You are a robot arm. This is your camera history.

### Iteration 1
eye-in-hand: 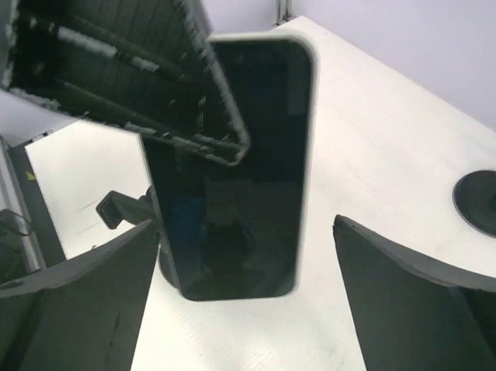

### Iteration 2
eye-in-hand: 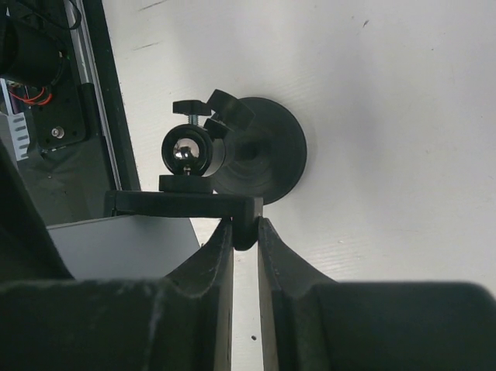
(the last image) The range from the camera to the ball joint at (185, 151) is 141 millimetres.
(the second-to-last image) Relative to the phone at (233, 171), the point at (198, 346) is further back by 233 millimetres.
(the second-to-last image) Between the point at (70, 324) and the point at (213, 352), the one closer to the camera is the point at (70, 324).
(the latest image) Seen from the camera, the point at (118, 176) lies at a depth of 359 millimetres.
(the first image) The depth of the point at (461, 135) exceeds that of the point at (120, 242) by 411 millimetres.
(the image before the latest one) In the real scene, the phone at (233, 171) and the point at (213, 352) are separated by 313 millimetres, point to point.
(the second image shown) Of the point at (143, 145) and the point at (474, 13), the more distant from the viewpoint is the point at (143, 145).
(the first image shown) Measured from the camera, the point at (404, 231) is 433 millimetres away.
